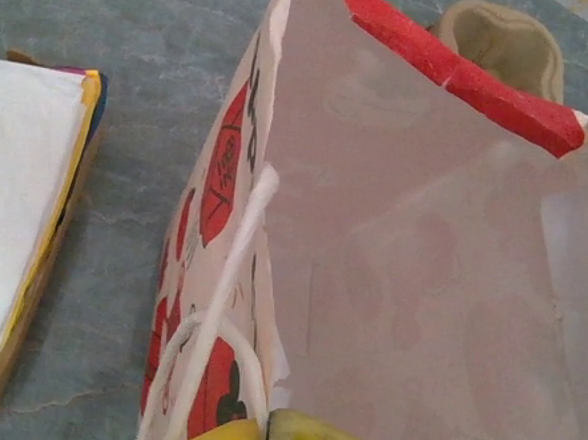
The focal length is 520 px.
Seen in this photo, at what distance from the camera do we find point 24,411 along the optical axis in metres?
0.299

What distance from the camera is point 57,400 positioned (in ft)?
1.007

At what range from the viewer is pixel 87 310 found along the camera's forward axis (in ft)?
1.078

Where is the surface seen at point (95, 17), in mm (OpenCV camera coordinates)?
(-151, -153, 394)

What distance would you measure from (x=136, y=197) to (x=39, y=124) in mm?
91

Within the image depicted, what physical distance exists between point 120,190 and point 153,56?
0.371 feet

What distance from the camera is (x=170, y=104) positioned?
0.393 meters

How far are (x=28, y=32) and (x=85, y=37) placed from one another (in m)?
0.039

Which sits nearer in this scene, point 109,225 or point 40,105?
point 40,105

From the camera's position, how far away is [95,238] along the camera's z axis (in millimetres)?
344

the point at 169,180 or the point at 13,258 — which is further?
the point at 169,180

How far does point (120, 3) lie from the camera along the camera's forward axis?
1.329 ft

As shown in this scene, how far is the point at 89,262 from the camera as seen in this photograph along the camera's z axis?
1.111 feet

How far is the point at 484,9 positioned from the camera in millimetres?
396

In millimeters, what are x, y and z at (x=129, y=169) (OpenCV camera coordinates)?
(-117, -36, 367)

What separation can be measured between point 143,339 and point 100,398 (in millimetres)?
44

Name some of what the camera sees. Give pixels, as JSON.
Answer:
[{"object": "red-and-white paper gift bag", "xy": [434, 301]}]
